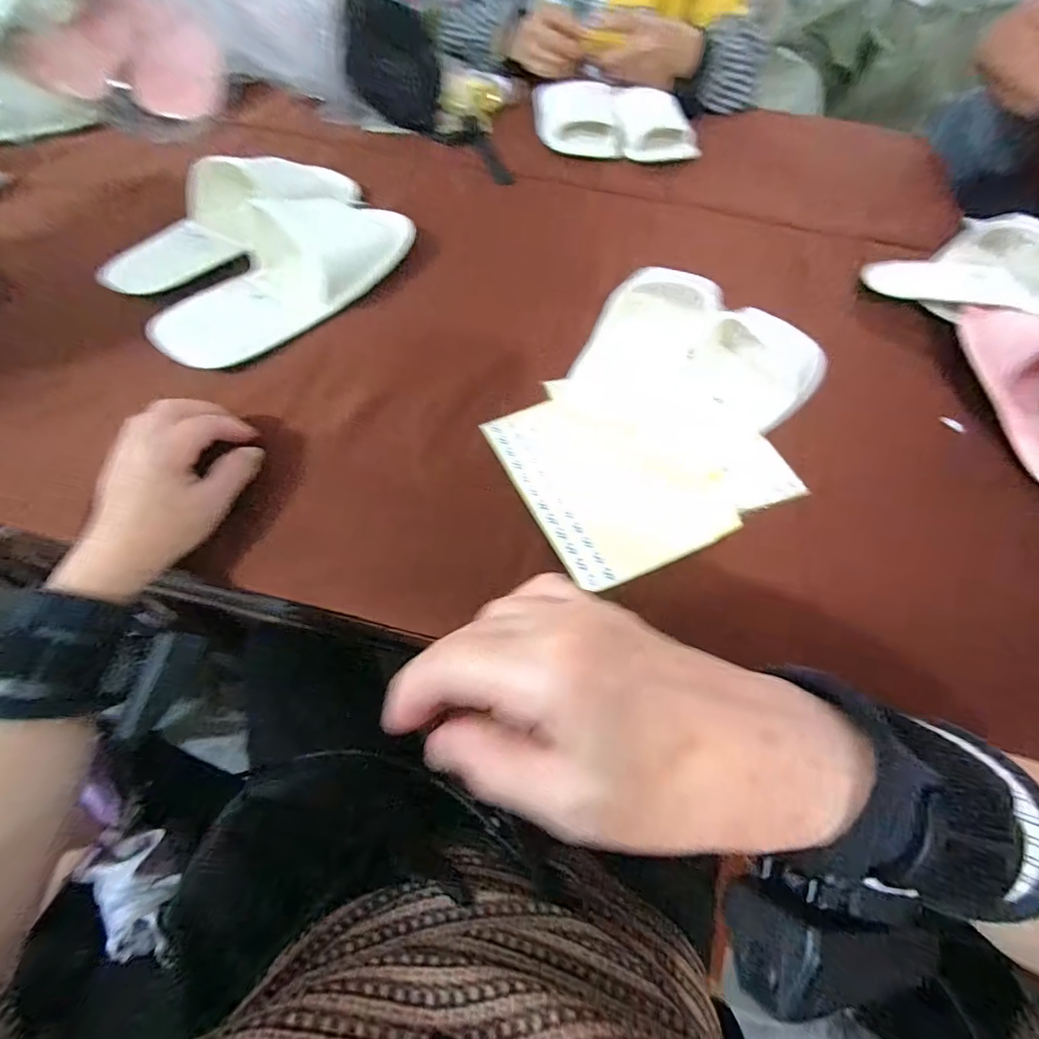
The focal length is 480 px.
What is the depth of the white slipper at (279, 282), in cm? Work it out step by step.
Edge pixels: (183, 366), (369, 207)
Physical size parallel to the image plane ~ 21.9 cm
Apparent size = sqrt((369 - 183)**2 + (366 - 207)**2) = 245 px
Distance = focal length * physical size / apparent size = 480 * 21.9 / 245 = 42.9 cm
